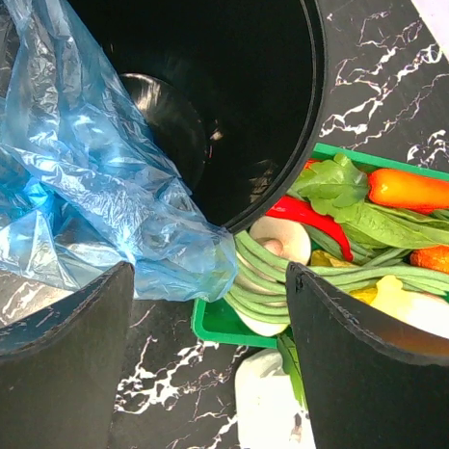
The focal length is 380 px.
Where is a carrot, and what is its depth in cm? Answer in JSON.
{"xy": [395, 188], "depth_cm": 45.0}
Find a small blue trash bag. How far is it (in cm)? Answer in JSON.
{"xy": [35, 165], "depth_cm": 17.0}
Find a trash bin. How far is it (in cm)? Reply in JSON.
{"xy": [219, 66], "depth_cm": 36.2}
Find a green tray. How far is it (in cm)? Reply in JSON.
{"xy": [217, 323], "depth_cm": 44.7}
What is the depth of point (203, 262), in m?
0.20
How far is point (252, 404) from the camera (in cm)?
42.0
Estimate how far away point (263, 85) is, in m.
0.29
